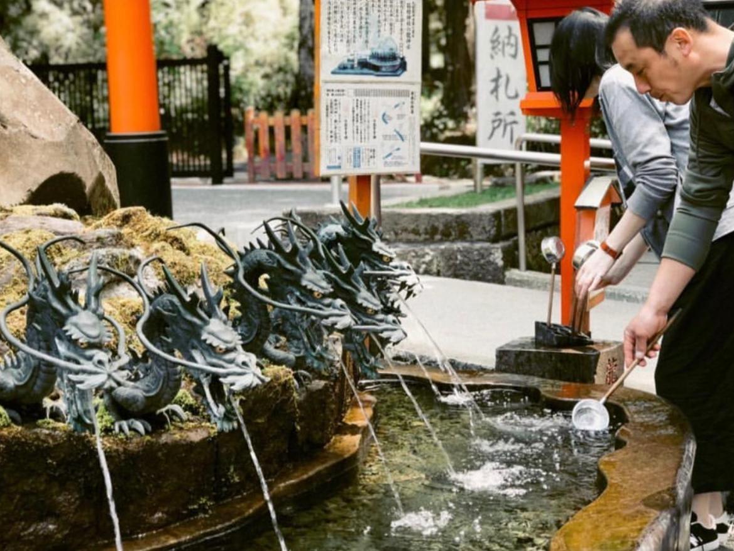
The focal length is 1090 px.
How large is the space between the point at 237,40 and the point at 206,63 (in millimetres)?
12010

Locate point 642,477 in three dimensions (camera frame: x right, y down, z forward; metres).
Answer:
(0.80, 0.59, 3.19)

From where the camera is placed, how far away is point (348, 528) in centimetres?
328

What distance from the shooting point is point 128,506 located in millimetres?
2990

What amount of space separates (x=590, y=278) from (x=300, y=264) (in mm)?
1037

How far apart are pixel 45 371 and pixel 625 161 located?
2137mm

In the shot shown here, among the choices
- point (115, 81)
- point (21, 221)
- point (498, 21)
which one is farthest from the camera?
point (498, 21)

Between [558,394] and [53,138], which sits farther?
[53,138]

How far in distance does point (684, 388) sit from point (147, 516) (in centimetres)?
183

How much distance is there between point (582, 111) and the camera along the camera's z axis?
553 cm

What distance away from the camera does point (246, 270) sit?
3.38 metres

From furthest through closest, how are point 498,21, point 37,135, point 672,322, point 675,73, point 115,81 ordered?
point 498,21, point 115,81, point 37,135, point 672,322, point 675,73

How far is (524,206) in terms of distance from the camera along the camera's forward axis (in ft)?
29.7

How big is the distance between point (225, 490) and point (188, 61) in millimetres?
18123

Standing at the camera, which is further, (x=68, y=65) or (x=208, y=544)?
(x=68, y=65)

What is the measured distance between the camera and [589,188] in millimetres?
5125

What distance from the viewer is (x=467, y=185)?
1377 cm

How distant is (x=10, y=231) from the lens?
426 centimetres

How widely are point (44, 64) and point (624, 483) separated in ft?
64.2

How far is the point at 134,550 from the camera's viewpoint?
2.91 m

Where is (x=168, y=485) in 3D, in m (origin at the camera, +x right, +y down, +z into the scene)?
(-0.56, 0.59, 3.05)

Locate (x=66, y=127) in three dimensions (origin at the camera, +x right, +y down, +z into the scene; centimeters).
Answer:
(-146, -72, 529)

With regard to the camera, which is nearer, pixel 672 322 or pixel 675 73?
pixel 675 73
